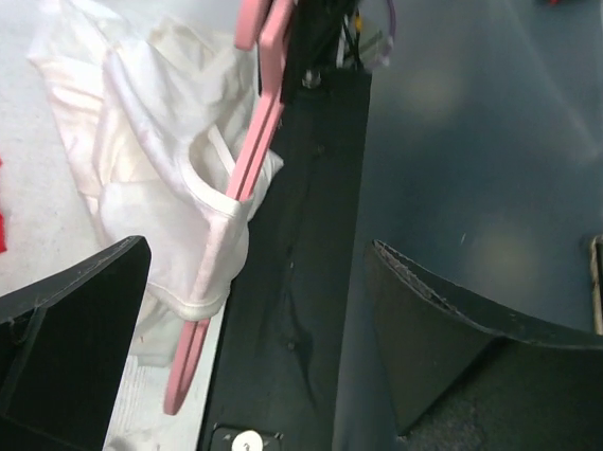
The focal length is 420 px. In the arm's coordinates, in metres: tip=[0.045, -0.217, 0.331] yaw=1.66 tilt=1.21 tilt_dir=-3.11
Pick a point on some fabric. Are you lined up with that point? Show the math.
Fabric: at (137, 160)
Going straight down, the gripper lands at: (225, 308)
Offset right in the image ≈ -0.095 m
Offset up in the image ≈ 0.134 m
Image right, in the arm's axes = (cos(yaw), sin(yaw)) = (cos(1.66), sin(1.66)) = (-0.089, 0.996)
Image up, in the arm's axes = (-sin(yaw), cos(yaw)) = (-0.996, -0.089)
Move = offset right × image right + offset up × image up = -0.095 × (-0.089, 0.996) + 0.134 × (-0.996, -0.089) = (-0.125, -0.107) m
New position = tip + move = (0.045, -0.217) + (-0.125, -0.107) = (-0.080, -0.324) m
Distance to move = √((-0.125)² + (-0.107)²) = 0.165 m
Lined up (within 0.02 m)? 0.165 ≥ 0.02, so no
